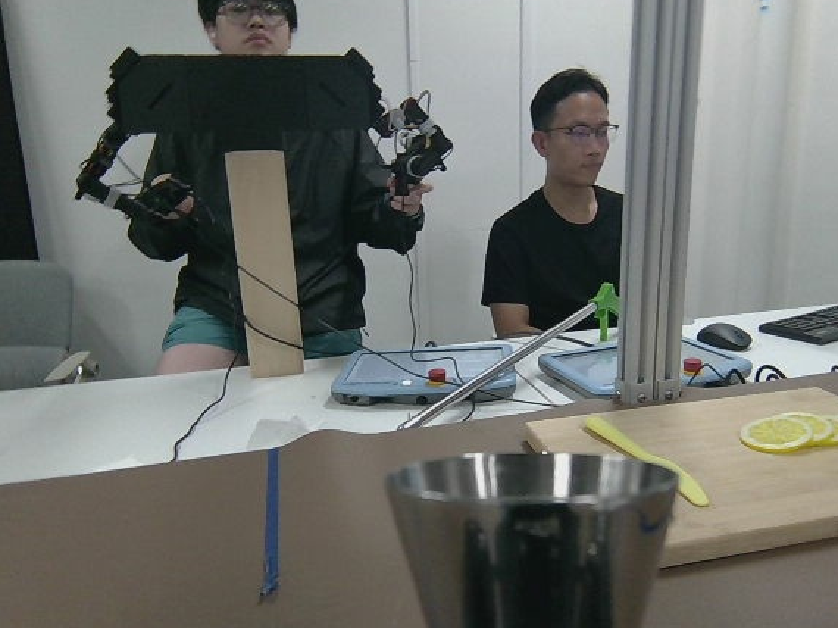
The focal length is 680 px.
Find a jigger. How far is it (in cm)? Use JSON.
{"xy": [532, 550], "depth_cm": 9.9}
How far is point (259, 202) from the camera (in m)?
1.180
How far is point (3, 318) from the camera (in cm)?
201.2
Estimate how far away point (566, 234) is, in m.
1.696
